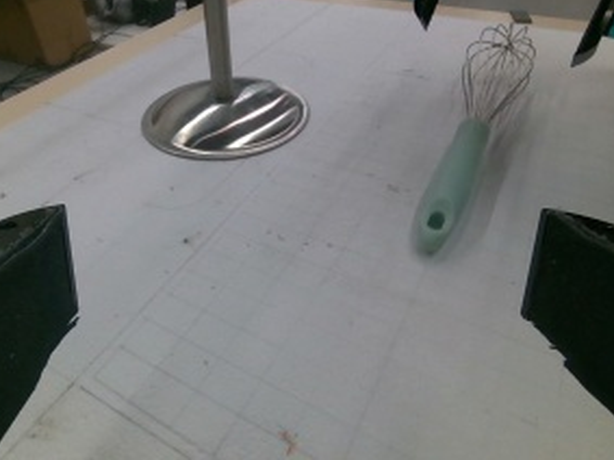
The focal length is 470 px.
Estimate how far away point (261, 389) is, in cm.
21.6
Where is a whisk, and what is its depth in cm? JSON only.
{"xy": [502, 53], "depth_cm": 50.4}
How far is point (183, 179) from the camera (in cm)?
35.1
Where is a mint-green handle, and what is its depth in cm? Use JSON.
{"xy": [448, 192], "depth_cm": 28.7}
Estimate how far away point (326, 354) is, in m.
0.229
